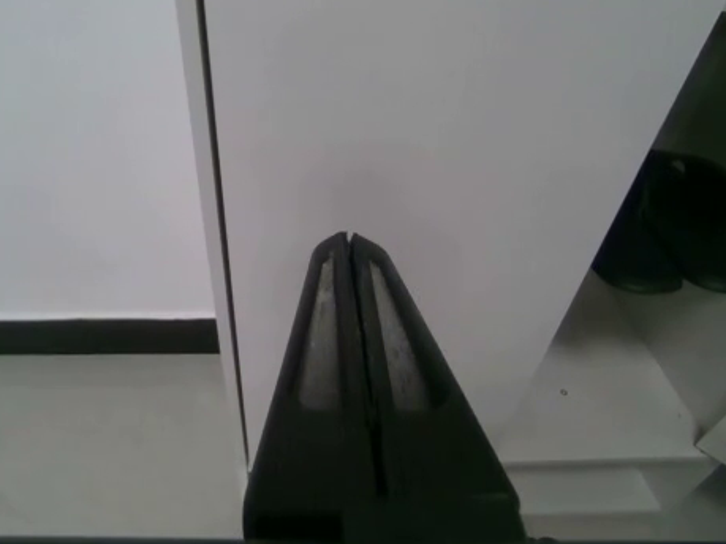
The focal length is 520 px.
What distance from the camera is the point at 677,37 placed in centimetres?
24.8

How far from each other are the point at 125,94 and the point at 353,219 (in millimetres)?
329

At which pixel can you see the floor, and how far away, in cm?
(8, 442), 59.9 cm

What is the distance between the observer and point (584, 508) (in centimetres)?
62.2

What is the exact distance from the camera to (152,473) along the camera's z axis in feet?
1.951

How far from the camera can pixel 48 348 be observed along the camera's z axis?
0.674m

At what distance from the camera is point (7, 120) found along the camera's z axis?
0.481 m

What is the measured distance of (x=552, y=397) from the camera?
577 millimetres

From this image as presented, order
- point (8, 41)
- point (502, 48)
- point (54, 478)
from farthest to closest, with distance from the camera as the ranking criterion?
1. point (54, 478)
2. point (8, 41)
3. point (502, 48)

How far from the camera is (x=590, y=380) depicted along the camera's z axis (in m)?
0.597

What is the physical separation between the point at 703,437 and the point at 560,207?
1.227 ft

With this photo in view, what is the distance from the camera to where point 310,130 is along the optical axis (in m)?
0.246

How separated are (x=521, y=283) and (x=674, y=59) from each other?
14.3 centimetres

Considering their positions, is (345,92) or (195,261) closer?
(345,92)

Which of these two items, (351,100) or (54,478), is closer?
(351,100)

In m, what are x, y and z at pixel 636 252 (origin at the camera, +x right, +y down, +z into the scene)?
(0.209, -0.015, 0.427)

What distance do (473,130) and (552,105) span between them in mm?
38

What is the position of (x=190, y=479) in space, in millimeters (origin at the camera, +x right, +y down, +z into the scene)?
(-204, 246, 594)
